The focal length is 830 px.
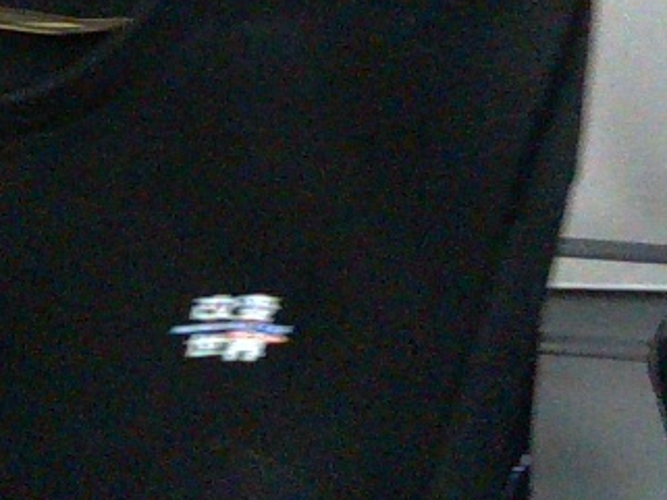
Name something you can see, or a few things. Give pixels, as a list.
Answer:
- black T-shirt (190, 164)

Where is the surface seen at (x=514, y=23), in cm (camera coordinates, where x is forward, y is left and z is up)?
(26.7, -5.7, 7.2)

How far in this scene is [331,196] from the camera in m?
0.286

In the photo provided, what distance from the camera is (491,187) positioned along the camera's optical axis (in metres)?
0.295

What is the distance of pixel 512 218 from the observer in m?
0.304

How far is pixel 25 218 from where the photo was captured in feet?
0.835

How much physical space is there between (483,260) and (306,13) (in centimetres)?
11.8

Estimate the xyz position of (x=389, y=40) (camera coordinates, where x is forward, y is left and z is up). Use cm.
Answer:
(26.0, -1.7, 6.6)

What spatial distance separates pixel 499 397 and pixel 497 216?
8.0 cm

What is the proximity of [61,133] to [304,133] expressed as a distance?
77mm

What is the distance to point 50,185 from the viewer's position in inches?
9.91

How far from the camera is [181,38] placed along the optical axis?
0.240 m

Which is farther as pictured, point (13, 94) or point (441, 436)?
point (441, 436)

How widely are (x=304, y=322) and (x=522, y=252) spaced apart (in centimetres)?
8.3

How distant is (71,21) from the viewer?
0.771 feet

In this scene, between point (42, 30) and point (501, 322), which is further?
point (501, 322)

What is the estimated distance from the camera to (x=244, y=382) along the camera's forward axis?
12.79 inches
